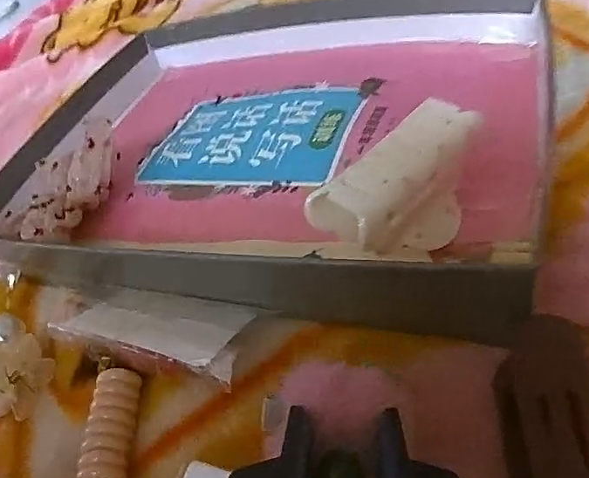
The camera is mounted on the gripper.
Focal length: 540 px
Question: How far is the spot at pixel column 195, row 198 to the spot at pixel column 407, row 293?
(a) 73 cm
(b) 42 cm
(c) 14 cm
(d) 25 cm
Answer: (c) 14 cm

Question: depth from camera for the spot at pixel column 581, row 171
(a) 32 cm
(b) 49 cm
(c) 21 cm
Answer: (c) 21 cm

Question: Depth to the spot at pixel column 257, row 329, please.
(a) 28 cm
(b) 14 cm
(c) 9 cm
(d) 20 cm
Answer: (d) 20 cm

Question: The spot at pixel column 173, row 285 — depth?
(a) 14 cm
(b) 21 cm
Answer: (b) 21 cm

